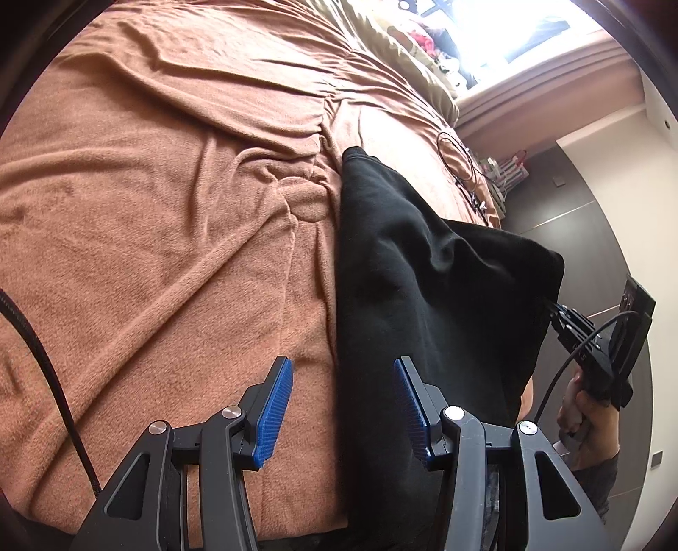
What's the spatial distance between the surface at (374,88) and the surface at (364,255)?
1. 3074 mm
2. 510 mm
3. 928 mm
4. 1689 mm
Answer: 2
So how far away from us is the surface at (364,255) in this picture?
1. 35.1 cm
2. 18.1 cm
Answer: 2
